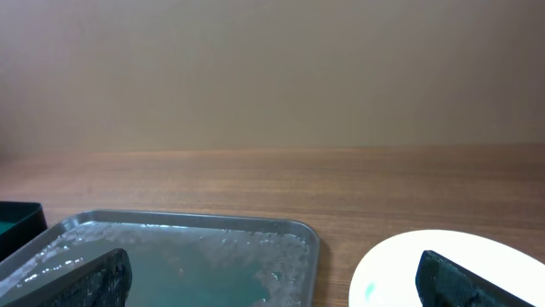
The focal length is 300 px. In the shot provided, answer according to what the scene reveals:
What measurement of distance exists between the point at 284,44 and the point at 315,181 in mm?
256

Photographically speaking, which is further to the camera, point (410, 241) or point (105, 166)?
point (105, 166)

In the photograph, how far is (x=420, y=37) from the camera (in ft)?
1.616

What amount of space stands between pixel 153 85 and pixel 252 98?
0.731 feet

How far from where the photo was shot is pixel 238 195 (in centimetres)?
49.5

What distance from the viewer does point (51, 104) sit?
28.73 inches

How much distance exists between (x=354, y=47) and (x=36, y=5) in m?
0.657

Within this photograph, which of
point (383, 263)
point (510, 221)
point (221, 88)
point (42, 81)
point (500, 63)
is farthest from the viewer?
point (42, 81)

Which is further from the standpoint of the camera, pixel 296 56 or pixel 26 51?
pixel 26 51

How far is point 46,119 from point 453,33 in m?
0.918

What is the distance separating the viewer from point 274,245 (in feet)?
1.219

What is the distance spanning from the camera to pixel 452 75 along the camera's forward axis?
50.7cm

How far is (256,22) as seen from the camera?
540 millimetres

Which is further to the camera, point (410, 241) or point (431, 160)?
point (431, 160)

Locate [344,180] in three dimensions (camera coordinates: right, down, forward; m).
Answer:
(0.120, 0.045, 0.496)

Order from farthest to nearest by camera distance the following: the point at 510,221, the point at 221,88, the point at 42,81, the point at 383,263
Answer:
1. the point at 42,81
2. the point at 221,88
3. the point at 510,221
4. the point at 383,263

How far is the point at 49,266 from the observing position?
0.387m

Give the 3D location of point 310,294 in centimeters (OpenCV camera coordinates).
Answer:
(3.7, 13.9, 29.1)

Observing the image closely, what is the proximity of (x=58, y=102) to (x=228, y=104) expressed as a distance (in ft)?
1.449

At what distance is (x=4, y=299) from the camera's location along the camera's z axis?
0.347m

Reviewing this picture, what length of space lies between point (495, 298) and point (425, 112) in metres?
0.544

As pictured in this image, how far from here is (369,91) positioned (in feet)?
1.805

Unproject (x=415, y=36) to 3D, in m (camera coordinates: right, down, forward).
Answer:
(0.239, -0.195, 0.493)
